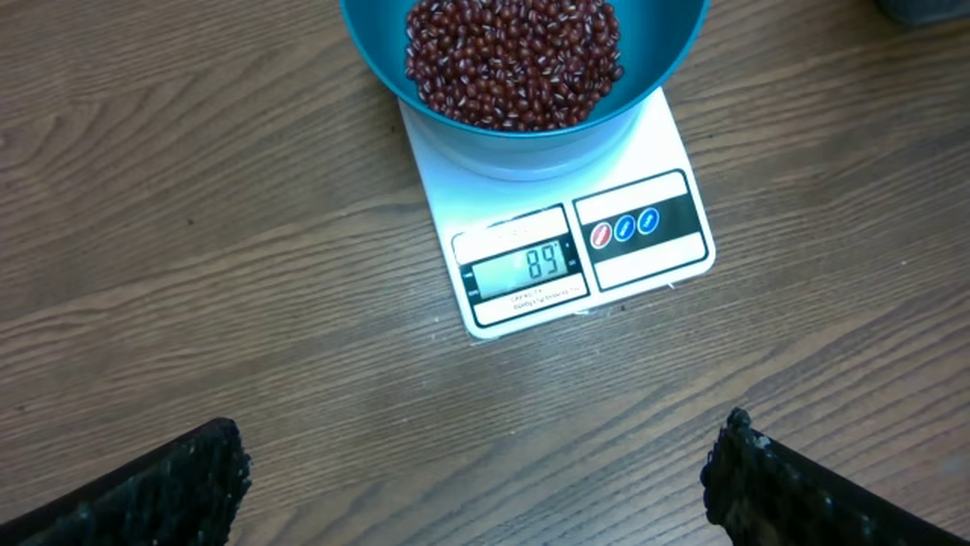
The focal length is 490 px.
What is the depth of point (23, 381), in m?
0.295
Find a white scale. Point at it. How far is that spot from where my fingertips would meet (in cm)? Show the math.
Where the fingertips would meet: pixel (482, 448), depth ≈ 9.5 cm
White scale: pixel (564, 241), depth ≈ 28.2 cm
Ahead = object depth - fingertip depth = 28.2 - 9.5 = 18.7 cm
Right of the fingertips ≈ 4.5 cm
Down from the fingertips ≈ -5.2 cm
Total distance = √(ahead² + right² + down²) = √(18.7² + 4.5² + (-5.2)²) = 19.9 cm
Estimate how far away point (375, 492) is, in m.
0.285
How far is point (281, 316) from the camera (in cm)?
29.8
